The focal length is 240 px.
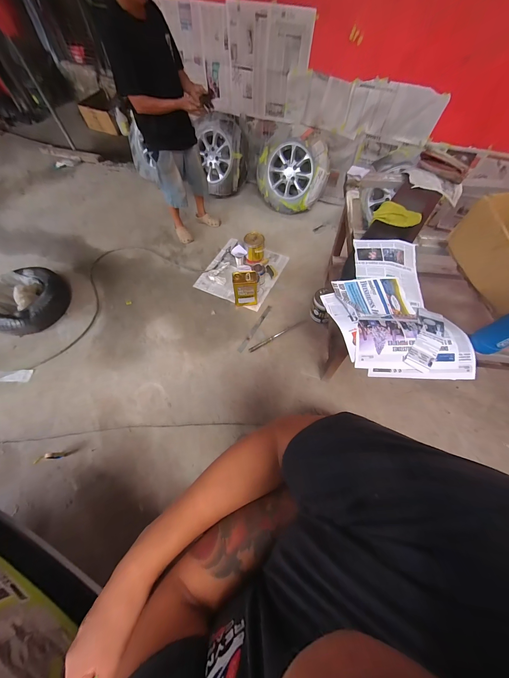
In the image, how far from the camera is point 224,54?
174.2 centimetres

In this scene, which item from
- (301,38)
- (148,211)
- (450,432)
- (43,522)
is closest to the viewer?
(43,522)

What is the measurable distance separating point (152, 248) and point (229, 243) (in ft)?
2.27

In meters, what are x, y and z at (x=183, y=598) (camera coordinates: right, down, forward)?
(-0.069, 0.253, 0.233)

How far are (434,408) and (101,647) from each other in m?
1.71

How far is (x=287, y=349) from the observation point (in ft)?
5.31

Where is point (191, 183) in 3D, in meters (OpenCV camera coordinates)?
(-0.495, -1.234, 1.895)

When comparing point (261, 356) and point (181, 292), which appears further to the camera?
point (181, 292)

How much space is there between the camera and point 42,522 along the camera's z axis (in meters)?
1.12

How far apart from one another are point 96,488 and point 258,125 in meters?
2.81

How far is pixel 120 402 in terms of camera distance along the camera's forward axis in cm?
144.3

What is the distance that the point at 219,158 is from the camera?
2172mm

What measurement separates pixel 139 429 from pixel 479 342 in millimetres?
1599

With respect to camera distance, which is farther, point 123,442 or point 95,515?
point 123,442

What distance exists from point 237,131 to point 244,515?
2557 millimetres

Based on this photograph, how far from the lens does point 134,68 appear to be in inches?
49.52

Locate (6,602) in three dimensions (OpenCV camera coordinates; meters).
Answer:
(-0.525, 0.557, 0.507)

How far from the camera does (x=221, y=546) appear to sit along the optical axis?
10.15 inches

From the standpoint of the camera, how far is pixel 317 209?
2.20 m

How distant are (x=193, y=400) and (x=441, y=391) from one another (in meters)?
1.52

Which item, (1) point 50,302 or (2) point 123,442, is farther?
(1) point 50,302

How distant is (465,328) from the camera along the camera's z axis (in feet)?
6.20

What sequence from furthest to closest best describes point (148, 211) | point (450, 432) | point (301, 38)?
1. point (148, 211)
2. point (301, 38)
3. point (450, 432)
